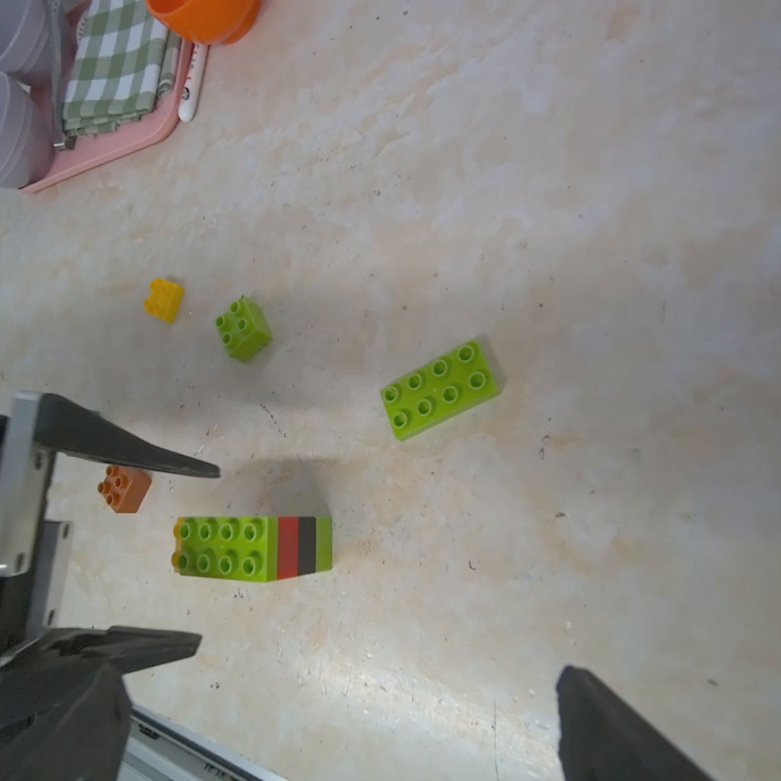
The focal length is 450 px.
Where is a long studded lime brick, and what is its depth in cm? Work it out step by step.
Position in the image: (447, 387)
Opposite edges: (386, 415), (489, 365)
Size in the image = √((489 - 386)² + (415 - 365)²) = 114 px
Actual size ≈ 6.4 cm
Distance = focal length × actual size / size in the image = 450 × 6.4 / 114 = 25.3 cm
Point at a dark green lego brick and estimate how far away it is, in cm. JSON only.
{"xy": [225, 548], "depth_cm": 24.2}
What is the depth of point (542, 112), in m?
0.260
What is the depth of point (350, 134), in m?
0.327
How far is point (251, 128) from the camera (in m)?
0.381
